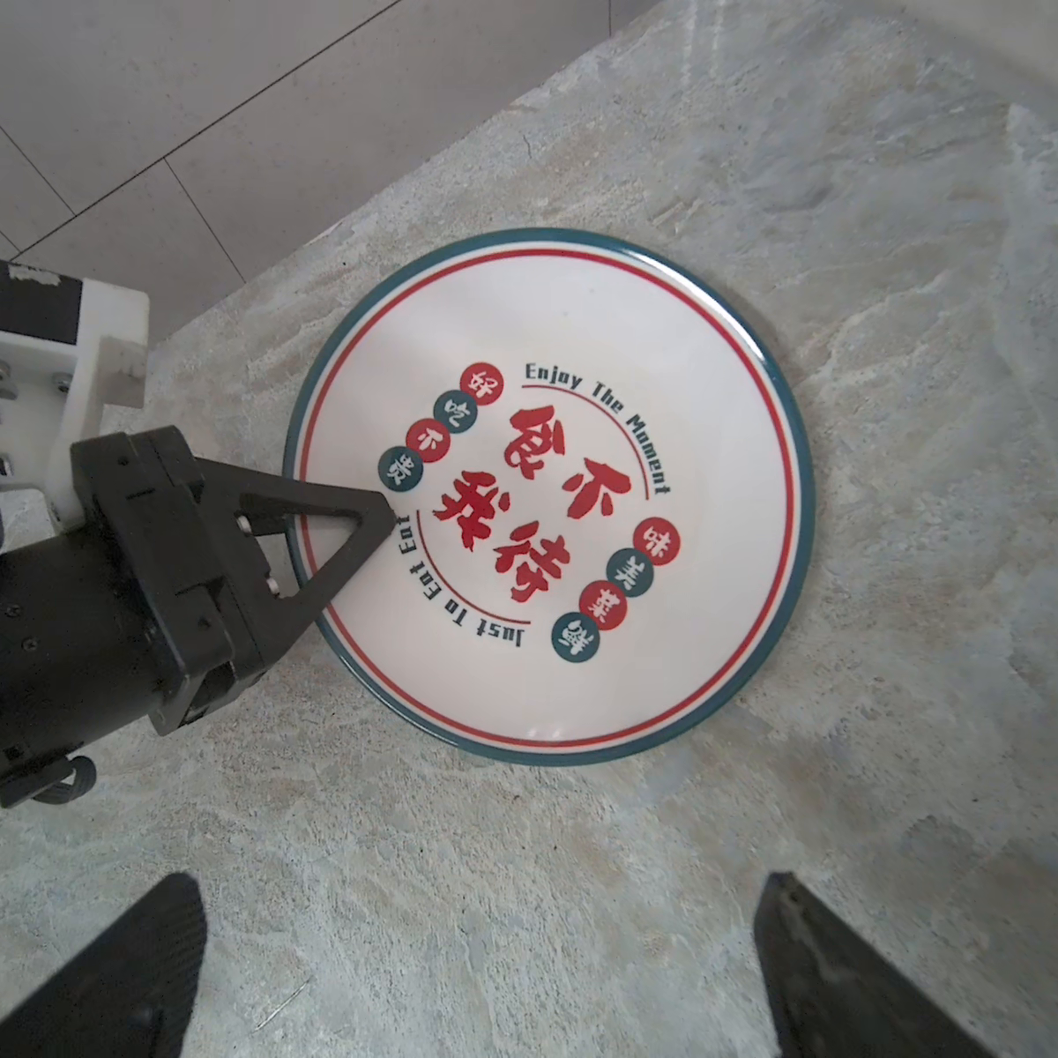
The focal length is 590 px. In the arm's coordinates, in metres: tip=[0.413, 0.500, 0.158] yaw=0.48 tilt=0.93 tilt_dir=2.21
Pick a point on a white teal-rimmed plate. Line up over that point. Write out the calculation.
White teal-rimmed plate: at (543, 387)
Spot straight below the gripper: (534, 889)
Error right in the image ≈ 0.018 m
Error up in the image ≈ 0.184 m
Image right, in the arm's axes = (cos(yaw), sin(yaw)) = (cos(0.48), sin(0.48)) = (0.887, 0.462)
Image up, in the arm's axes = (-sin(yaw), cos(yaw)) = (-0.462, 0.887)
Move = error right · image right + error up · image up = 0.018 · (0.887, 0.462) + 0.184 · (-0.462, 0.887) = (-0.069, 0.172) m
New position = tip + move = (0.413, 0.500) + (-0.069, 0.172) = (0.344, 0.672) m
Length of the move = √((-0.069)² + 0.172²) = 0.185 m
Lined up to begin with (within 0.02 m)? 0.185 ≥ 0.02, so no
